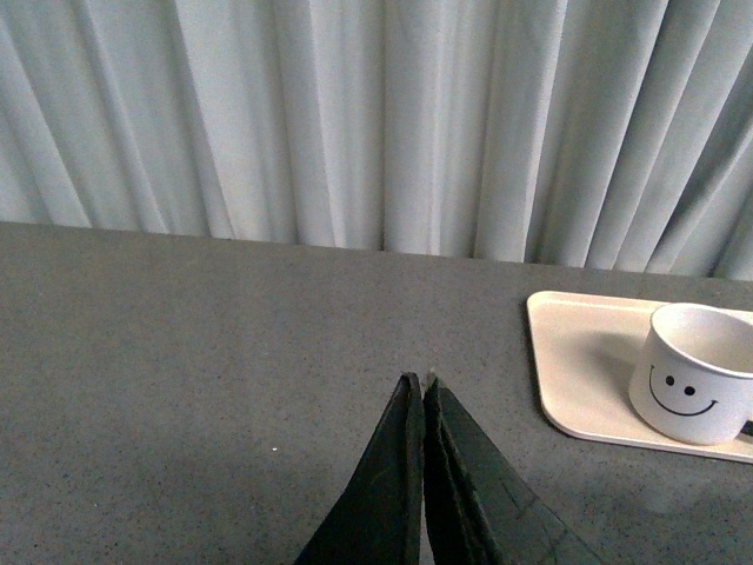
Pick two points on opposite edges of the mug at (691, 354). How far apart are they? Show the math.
Real size: about 11.4 cm
Edge pixels: (691, 304), (691, 443)
Size in pixels = 443 - 304 = 139 px
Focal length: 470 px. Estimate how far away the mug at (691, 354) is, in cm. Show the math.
Distance from the camera = focal length * real size / size in pixels = 470 * 11.4 / 139 = 38.5 cm
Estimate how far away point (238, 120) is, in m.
0.616
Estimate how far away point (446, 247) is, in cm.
69.0
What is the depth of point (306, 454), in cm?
37.5
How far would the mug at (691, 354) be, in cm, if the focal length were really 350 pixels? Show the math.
Distance from the camera = focal length * real size / size in pixels = 350 * 11.4 / 139 = 28.7 cm
